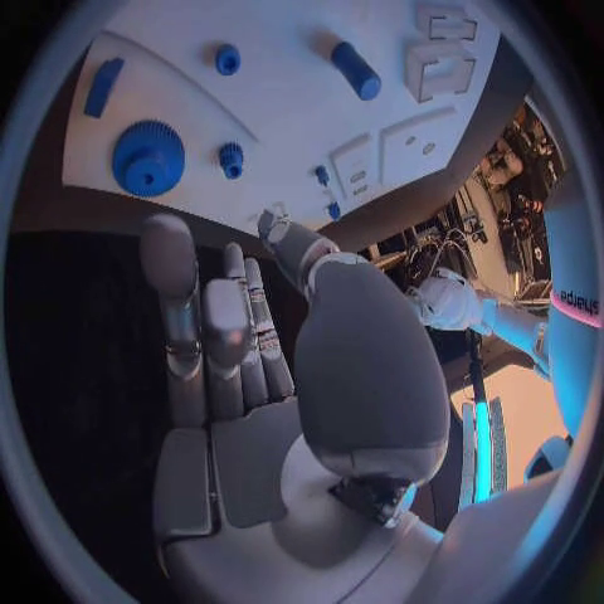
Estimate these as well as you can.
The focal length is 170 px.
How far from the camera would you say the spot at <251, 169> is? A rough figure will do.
It's 6 in away.
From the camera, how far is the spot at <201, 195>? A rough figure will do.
6 in, roughly.
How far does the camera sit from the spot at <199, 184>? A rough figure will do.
Depth: 6 in.
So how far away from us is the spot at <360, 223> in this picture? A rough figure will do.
Depth: 15 in.
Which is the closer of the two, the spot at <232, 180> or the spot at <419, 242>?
Looks like the spot at <232, 180>.
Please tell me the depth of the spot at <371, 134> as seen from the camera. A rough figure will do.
About 6 in.
